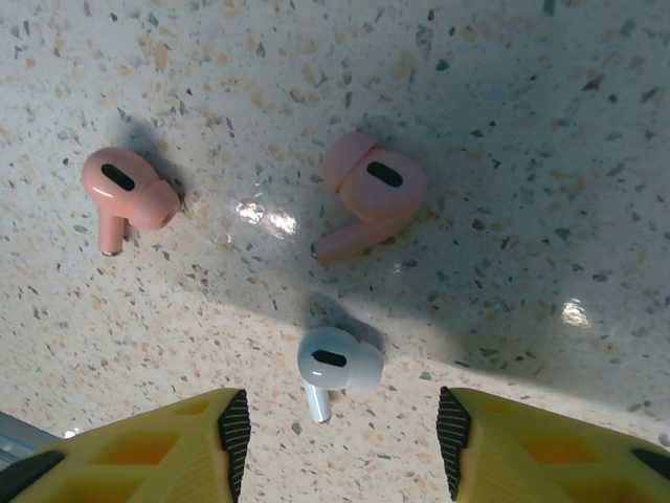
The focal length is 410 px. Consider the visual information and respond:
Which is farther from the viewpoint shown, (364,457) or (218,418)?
(364,457)

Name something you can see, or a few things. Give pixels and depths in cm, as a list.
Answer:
- white earbud (337,365): 9.8 cm

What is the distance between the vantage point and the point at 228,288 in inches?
4.46

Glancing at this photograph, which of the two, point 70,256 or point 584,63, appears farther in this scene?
point 70,256

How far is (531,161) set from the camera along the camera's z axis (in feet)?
0.26

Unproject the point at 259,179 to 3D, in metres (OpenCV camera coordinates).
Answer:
(-0.018, -0.018, 0.097)

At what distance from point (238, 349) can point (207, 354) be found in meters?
0.01

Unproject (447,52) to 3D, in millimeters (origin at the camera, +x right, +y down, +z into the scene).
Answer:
(20, -37, 75)

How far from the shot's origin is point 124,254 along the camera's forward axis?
11.9 cm

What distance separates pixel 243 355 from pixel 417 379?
0.05 m

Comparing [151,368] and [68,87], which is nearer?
[68,87]

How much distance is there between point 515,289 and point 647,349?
30mm

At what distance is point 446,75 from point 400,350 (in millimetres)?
65

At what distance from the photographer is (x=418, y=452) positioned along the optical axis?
0.12m

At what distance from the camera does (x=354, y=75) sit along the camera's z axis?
8.1 centimetres

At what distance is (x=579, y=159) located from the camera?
0.250 ft

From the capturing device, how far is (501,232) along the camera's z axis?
0.282 ft

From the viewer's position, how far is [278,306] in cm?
11.1
